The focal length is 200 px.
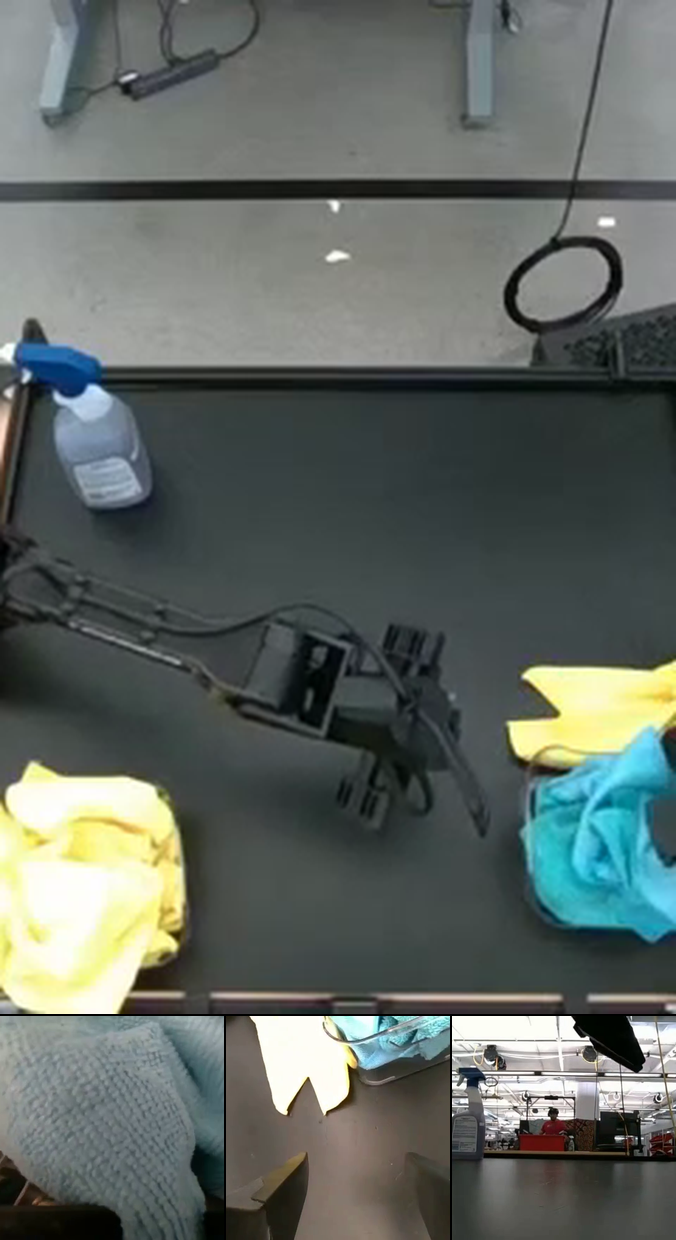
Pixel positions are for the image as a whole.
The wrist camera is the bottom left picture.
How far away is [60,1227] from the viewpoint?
3.6 centimetres

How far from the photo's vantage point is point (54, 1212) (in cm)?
3.4

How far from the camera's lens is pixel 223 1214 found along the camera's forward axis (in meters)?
0.042

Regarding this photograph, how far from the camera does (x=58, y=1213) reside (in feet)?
0.113

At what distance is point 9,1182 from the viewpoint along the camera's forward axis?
8.16 inches

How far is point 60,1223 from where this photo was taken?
0.120 ft
